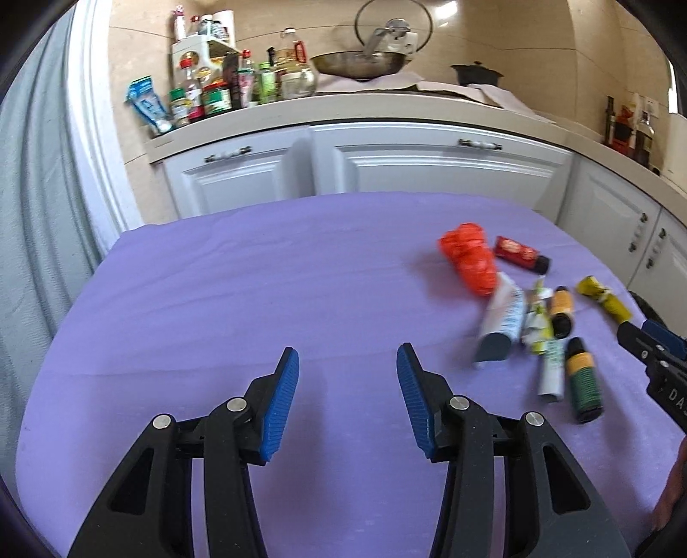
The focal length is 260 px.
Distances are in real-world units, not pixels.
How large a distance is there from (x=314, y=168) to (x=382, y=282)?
0.405m

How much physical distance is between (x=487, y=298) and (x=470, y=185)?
19.34 inches

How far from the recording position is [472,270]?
200mm

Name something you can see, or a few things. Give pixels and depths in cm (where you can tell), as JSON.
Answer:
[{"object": "yellow wrapper", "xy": [603, 298]}, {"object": "green-and-yellow tube", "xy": [584, 382]}, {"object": "crumpled red bag", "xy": [468, 258], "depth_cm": 21.0}, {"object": "black cap", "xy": [542, 265], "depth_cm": 23.5}]

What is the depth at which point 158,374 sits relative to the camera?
0.169 m

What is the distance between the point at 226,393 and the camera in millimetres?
161

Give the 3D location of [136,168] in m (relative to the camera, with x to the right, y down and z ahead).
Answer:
(-0.508, -0.289, 0.431)

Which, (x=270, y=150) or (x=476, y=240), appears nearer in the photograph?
(x=476, y=240)

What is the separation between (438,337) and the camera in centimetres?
19.1

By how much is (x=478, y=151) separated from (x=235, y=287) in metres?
0.615

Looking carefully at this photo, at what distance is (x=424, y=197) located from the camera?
389 millimetres

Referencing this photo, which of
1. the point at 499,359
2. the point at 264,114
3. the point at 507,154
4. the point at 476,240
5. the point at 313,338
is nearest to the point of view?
the point at 499,359

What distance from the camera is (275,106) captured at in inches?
18.09

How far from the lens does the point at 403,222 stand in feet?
1.079

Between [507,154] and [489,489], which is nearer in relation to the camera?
[489,489]

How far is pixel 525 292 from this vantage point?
221mm

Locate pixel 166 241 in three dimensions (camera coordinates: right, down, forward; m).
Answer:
(-0.281, -0.073, 0.336)

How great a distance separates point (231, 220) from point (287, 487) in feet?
1.162
